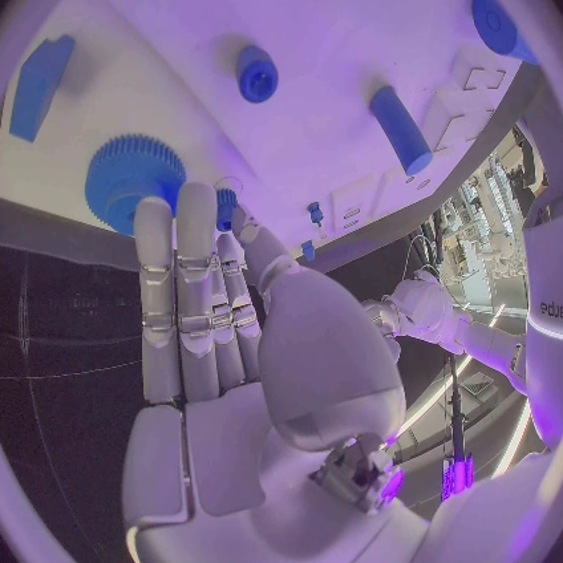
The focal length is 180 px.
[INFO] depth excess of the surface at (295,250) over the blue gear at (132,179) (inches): 9.7
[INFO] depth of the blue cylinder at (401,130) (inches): 2.5
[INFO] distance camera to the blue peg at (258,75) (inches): 1.6
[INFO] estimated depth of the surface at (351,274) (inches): 30.6
